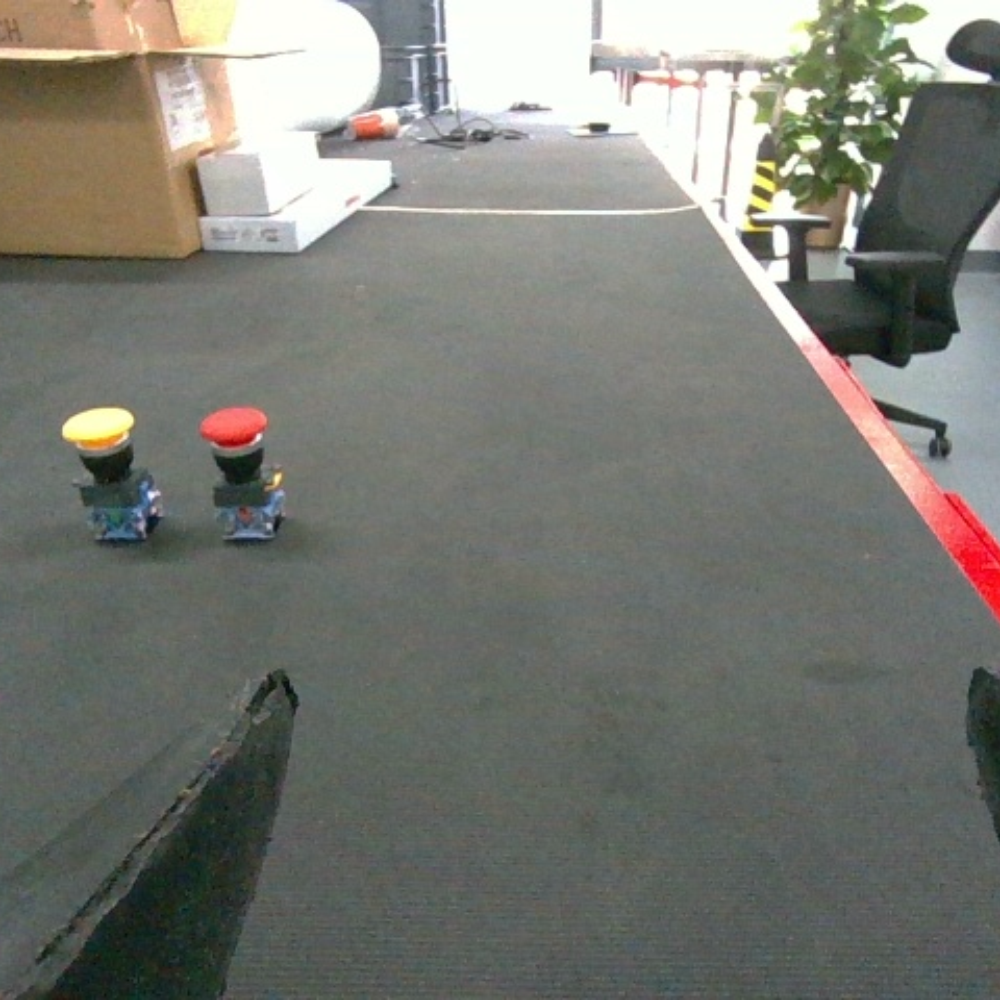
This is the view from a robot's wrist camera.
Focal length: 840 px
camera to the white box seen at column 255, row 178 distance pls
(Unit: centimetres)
112.0

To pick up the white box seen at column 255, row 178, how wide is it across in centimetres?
10.3

